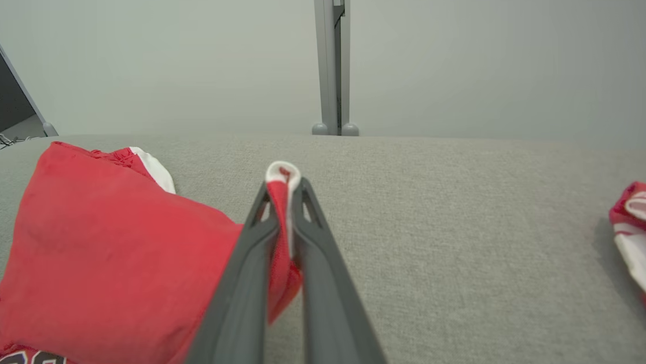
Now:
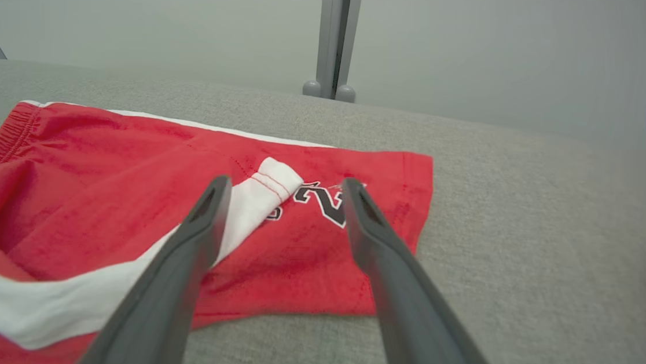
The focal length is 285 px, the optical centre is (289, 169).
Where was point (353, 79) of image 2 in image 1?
[356, 118]
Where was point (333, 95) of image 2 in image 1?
[339, 132]
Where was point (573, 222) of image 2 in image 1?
[527, 200]
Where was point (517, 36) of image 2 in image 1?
[489, 63]
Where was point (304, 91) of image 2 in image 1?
[313, 132]
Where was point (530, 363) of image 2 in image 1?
[483, 294]
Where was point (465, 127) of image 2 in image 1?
[443, 143]
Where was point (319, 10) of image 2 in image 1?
[317, 66]
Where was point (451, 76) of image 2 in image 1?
[439, 104]
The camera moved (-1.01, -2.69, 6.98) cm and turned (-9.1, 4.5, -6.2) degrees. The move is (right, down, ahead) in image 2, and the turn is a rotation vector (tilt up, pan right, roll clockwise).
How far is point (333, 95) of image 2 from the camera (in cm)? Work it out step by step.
In image 1: (339, 132)
Lens distortion: small
With the camera's turn undone = (339, 132) rotated by (9.1, -4.5, 6.2) degrees = (324, 90)
Shift in x = 324 − 333 = -9 px, too small to triangulate
Depth ≈ 60.2 cm
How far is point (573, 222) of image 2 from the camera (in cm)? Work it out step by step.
In image 1: (527, 200)
Lens distortion: too large to triangulate
Depth ≈ 18.1 cm
